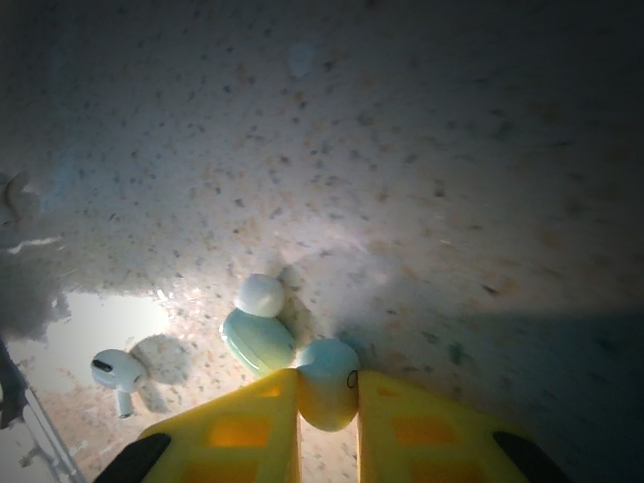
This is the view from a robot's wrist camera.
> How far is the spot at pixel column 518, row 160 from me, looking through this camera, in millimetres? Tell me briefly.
About 68 mm.
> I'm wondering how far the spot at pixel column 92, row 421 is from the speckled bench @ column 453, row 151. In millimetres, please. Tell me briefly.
Estimated: 236 mm.
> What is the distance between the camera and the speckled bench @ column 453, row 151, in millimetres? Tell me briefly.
Somewhere near 74 mm.
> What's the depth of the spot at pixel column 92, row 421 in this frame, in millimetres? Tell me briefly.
The depth is 214 mm.
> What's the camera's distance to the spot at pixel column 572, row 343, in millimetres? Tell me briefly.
That's 69 mm.
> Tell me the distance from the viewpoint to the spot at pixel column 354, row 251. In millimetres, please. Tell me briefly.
The spot at pixel column 354, row 251 sits about 91 mm away.
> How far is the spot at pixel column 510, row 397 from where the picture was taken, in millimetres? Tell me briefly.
I'd say 78 mm.
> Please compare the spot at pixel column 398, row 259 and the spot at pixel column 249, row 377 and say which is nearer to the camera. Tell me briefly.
That would be the spot at pixel column 398, row 259.
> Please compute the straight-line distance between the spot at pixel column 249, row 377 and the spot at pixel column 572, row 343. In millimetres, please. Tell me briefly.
I get 91 mm.
